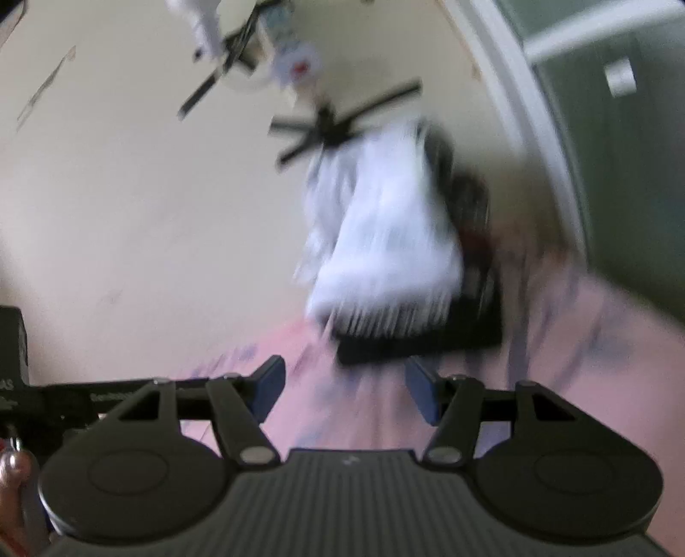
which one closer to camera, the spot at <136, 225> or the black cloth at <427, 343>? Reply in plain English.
The nearer to the camera, of the spot at <136, 225> and the black cloth at <427, 343>, is the black cloth at <427, 343>.
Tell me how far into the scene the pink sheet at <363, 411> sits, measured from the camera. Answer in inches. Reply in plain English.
The pink sheet at <363, 411> is at a depth of 10.1 in.
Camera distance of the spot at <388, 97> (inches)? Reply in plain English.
In this image, the depth of the spot at <388, 97> is roughly 14.9 in.
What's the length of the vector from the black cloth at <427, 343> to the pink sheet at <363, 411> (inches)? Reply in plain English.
distance from the black cloth at <427, 343> to the pink sheet at <363, 411> is roughly 3.2 in
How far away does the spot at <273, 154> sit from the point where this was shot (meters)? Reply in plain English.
The camera sees the spot at <273, 154> at a depth of 0.405 m.
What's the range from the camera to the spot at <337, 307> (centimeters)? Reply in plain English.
The spot at <337, 307> appears at a camera distance of 29.6 cm.
